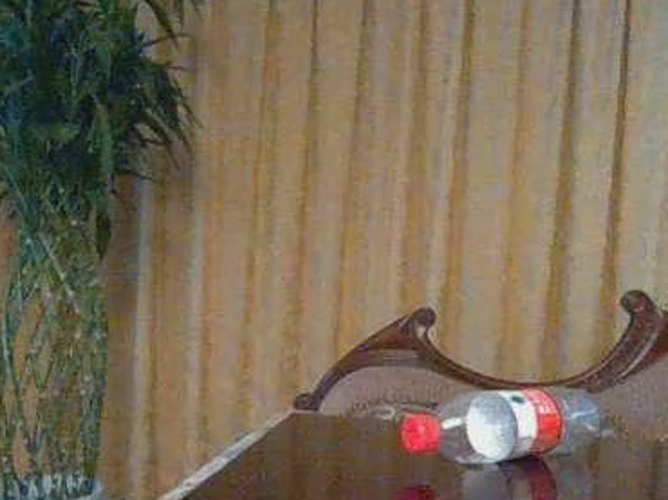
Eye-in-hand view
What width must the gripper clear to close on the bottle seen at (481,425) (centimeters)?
Around 6 cm, I'd say.
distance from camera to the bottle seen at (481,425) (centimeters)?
Somewhere near 63 cm.
